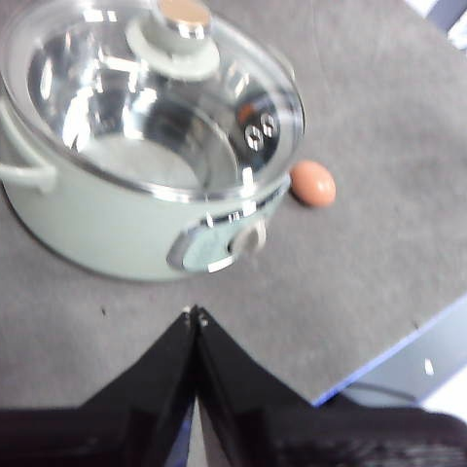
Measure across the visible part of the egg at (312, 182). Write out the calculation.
Physical size ≈ 5.4 cm
Edges: (312, 161), (312, 206)
Size in the image = 206 - 161 = 45 px
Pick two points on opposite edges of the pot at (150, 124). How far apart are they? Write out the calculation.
Physical size ≈ 21.8 cm
Edges: (0, 68), (279, 199)
Size in the image = √((279 - 0)² + (199 - 68)²) = 308 px
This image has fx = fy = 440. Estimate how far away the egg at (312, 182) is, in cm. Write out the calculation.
Distance from the camera = focal length × physical size / size in the image = 440 × 5.4 / 45 = 52.8 cm
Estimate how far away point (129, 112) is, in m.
0.459
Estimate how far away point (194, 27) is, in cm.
29.9
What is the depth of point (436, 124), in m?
0.704
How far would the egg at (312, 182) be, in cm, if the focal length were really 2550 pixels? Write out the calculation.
Distance from the camera = focal length × physical size / size in the image = 2550 × 5.4 / 45 = 306.0 cm
